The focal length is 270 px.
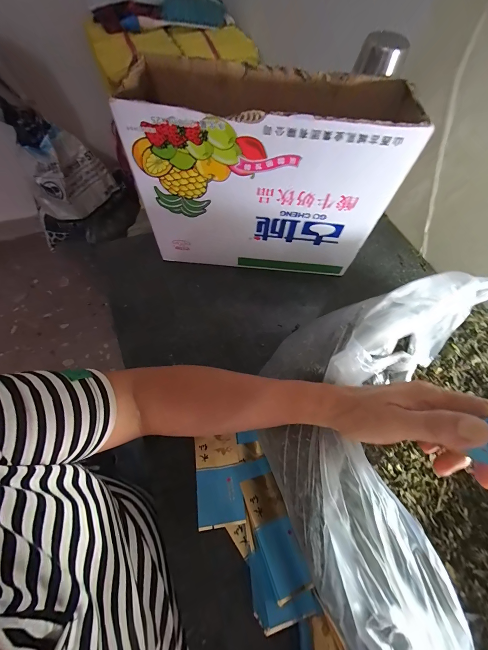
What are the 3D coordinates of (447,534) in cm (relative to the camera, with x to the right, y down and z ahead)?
(18.7, 19.3, 24.4)

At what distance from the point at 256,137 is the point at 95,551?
428 millimetres

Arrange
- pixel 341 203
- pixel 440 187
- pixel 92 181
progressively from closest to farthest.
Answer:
pixel 341 203 < pixel 440 187 < pixel 92 181

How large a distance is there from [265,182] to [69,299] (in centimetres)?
128.9

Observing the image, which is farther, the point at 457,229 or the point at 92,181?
the point at 92,181

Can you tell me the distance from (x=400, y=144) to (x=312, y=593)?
1.625 feet

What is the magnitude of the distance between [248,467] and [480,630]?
0.748 feet

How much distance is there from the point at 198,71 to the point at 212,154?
0.423ft

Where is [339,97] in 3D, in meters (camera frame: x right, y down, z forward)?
(0.126, -0.299, 0.351)

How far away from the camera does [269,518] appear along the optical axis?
0.986 feet

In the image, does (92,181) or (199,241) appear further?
(92,181)

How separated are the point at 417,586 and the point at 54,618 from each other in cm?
24.1

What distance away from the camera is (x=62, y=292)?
54.20 inches

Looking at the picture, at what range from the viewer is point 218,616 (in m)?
0.29

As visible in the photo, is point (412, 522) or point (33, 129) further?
point (33, 129)

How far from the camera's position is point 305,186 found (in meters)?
0.35

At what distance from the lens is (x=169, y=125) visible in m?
0.29

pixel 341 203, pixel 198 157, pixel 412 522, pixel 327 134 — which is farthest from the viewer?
pixel 341 203

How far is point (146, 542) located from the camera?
0.31 meters

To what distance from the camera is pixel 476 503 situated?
0.26 metres

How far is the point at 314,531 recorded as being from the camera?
0.787ft

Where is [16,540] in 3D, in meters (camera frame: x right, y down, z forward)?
(-0.146, 0.139, 0.171)

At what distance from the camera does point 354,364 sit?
0.838 feet
